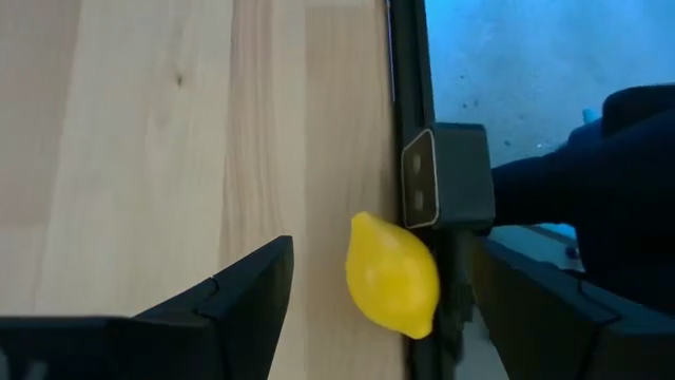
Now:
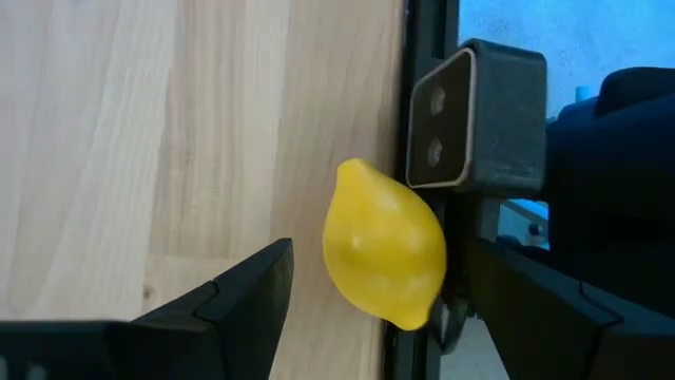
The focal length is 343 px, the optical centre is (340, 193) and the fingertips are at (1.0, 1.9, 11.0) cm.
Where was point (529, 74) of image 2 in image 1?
[474, 141]
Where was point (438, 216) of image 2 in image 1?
[430, 249]
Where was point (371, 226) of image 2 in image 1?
[379, 261]
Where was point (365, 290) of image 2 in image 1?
[381, 310]
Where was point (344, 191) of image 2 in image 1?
[357, 237]
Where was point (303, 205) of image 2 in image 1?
[329, 249]
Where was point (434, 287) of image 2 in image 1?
[432, 304]
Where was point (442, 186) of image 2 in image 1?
[425, 225]
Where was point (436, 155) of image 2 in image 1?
[420, 203]
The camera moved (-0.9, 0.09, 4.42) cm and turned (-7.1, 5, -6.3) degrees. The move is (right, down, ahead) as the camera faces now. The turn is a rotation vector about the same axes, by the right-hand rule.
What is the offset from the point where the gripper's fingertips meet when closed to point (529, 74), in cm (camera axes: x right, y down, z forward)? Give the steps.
In image 1: (474, 141)
Lens distortion: small
With the camera's turn undone = (474, 141) rotated by (7.1, -5, 6.3) degrees = (450, 112)
Parallax in x = 450 - 529 = -79 px
Pixels from centre = 450 - 340 = 110 px
Depth = (focal length × move right - pixels from centre × move ahead) / parallax = (343 × (-0.9) - 110 × 4.42) / (-79) = (-308.7 - 486.2) / (-79) = -794.9 / (-79) = 10.1 cm
Right of the camera = (x - centre x) × depth / focal length = (529 - 340) × 10.1 / 343 = 5.6 cm
Down from the camera = (y - centre y) × depth / focal length = (74 - 193) × 10.1 / 343 = -3.5 cm
Offset = (right, down, depth) - fingertips = (5.6, -3.5, 10.1) - (1.0, 1.9, 11.0) = (4.6, -5.4, -0.9) cm
Between the fingers? no
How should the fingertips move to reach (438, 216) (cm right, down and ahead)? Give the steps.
In image 1: (430, 249)
Lens distortion: small
With the camera's turn undone = (430, 249) rotated by (7.1, -5, 6.3) degrees = (394, 213)
Parallax in x = 394 - 438 = -44 px
Pixels from centre = 394 - 340 = 54 px
Depth = (focal length × move right - pixels from centre × move ahead) / parallax = (343 × (-0.9) - 54 × 4.42) / (-44) = (-308.7 - 238.68) / (-44) = -547.38 / (-44) = 12.4 cm
Right of the camera = (x - centre x) × depth / focal length = (438 - 340) × 12.4 / 343 = 3.5 cm
Down from the camera = (y - centre y) × depth / focal length = (216 - 193) × 12.4 / 343 = 0.8 cm
Offset = (right, down, depth) - fingertips = (3.5, 0.8, 12.4) - (1.0, 1.9, 11.0) = (2.5, -1.1, 1.4) cm
Between the fingers? no
